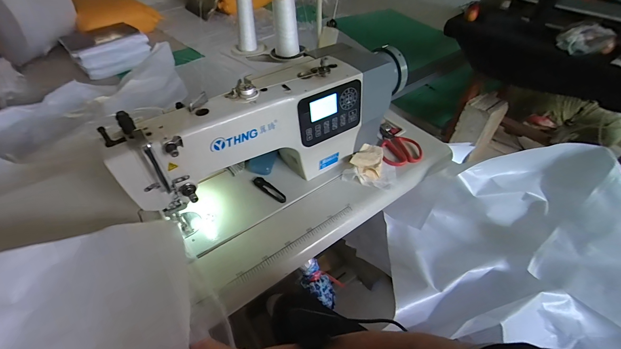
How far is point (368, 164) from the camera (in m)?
0.679
